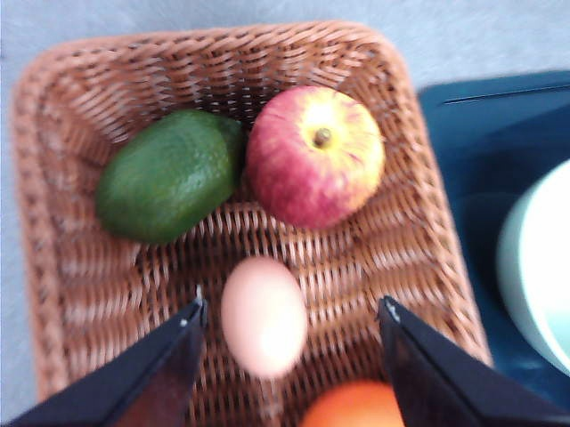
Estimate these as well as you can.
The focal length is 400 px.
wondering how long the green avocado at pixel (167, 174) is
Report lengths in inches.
3.4 in
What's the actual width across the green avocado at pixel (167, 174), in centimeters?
5.1 cm
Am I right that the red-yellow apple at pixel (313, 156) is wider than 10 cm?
no
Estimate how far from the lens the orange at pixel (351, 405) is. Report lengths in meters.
0.192 m
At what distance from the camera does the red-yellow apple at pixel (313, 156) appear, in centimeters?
18.5 cm
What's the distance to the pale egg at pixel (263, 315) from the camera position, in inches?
7.9 in
